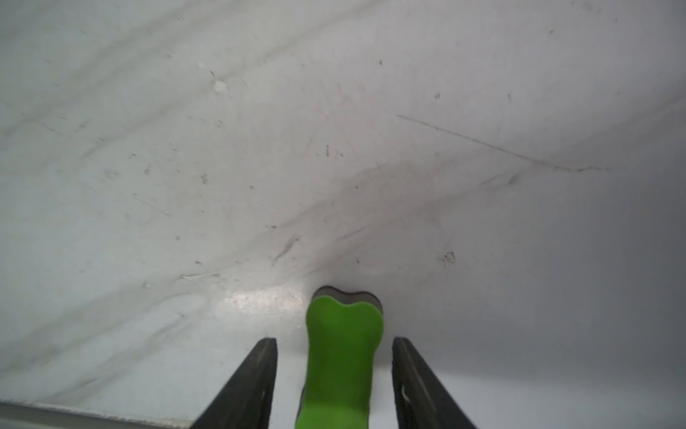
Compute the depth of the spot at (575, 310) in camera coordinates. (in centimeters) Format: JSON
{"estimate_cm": 11.3}
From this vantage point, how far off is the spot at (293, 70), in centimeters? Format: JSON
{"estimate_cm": 12.4}
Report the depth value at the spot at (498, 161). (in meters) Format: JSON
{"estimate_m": 0.114}
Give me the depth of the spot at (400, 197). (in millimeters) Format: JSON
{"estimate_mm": 121}
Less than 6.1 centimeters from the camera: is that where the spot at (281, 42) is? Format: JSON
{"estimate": false}
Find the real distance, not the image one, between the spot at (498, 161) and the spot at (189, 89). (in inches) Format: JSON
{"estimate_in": 6.4}
